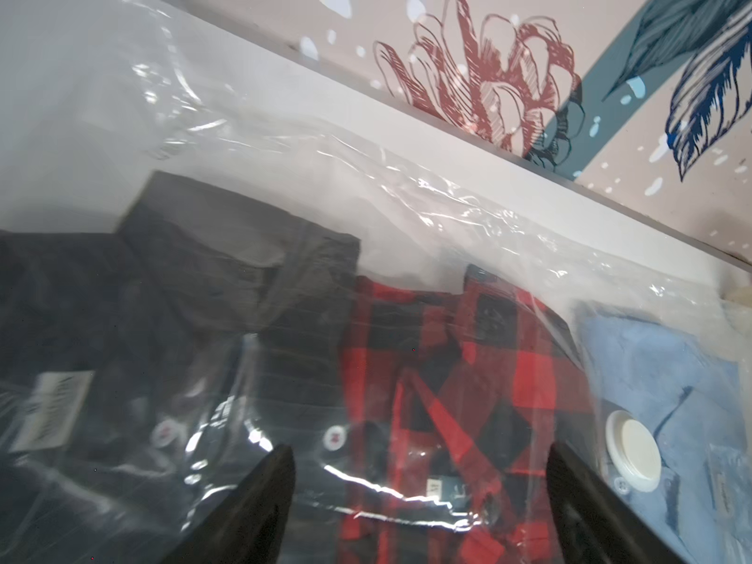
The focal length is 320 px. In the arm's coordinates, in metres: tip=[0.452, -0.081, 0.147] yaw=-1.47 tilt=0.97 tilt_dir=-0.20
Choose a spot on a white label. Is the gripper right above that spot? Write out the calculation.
White label: pixel (59, 392)
Where the gripper would land: (349, 445)
Error right in the picture ≈ -0.134 m
Error up in the picture ≈ 0.022 m
Picture right, in the arm's axes = (cos(yaw), sin(yaw)) = (cos(-1.47), sin(-1.47)) = (0.101, -0.995)
Picture up, in the arm's axes = (-sin(yaw), cos(yaw)) = (0.995, 0.101)
Move = error right * picture right + error up * picture up = -0.134 * (0.101, -0.995) + 0.022 * (0.995, 0.101) = (0.008, 0.136) m
Goal = tip + move = (0.452, -0.081) + (0.008, 0.136) = (0.460, 0.055) m
Length of the move = sqrt(0.008^2 + 0.136^2) = 0.136 m
Lined up (within 0.02 m)? 0.136 >= 0.02, so no
